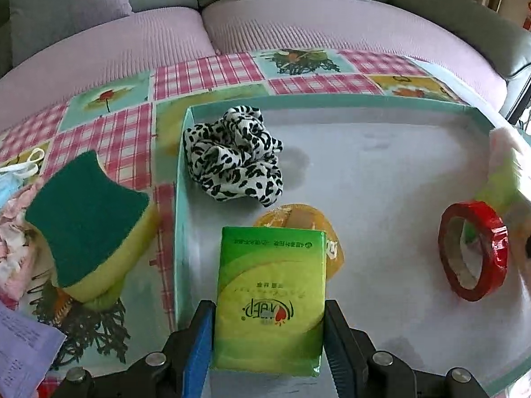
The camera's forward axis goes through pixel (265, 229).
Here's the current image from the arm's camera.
Provide the 3D position vector of the black-and-white spotted scrunchie in the camera's frame, axes x forward, y right, z down, in m.
(0.153, -0.018, -0.041)
Estimate the offset from the camera to the green tissue pack in m, expressed along x forward, y right, z down.
(0.109, 0.002, 0.025)
Estimate the offset from the camera to the green-and-yellow sponge in m, expressed along x forward, y right, z down.
(0.139, -0.105, -0.010)
